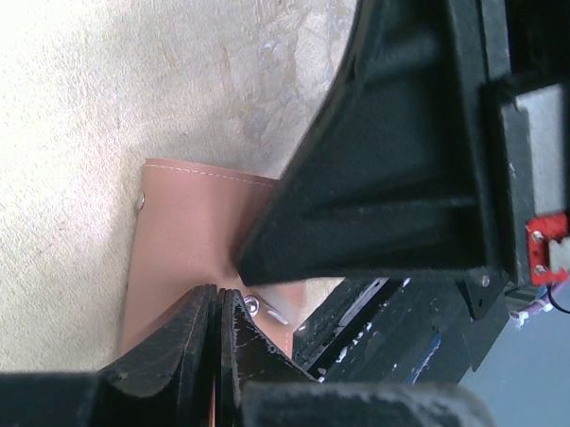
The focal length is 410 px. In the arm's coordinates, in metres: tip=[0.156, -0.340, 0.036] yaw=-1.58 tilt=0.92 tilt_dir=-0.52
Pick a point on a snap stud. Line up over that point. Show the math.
Snap stud: pixel (141, 200)
Going straight down, the gripper lands at: (182, 282)
Offset right in the image ≈ -0.021 m
Offset up in the image ≈ 0.035 m
Image right, in the arm's axes = (cos(yaw), sin(yaw)) = (cos(-1.58), sin(-1.58)) = (-0.009, -1.000)
Image up, in the arm's axes = (-sin(yaw), cos(yaw)) = (1.000, -0.009)
Move = offset right * image right + offset up * image up = -0.021 * (-0.009, -1.000) + 0.035 * (1.000, -0.009) = (0.035, 0.021) m
New position = tip + move = (0.156, -0.340) + (0.035, 0.021) = (0.191, -0.319) m
Length of the move = sqrt(0.035^2 + 0.021^2) = 0.041 m
Lined up before moving (within 0.02 m)? 0.041 >= 0.02, so no
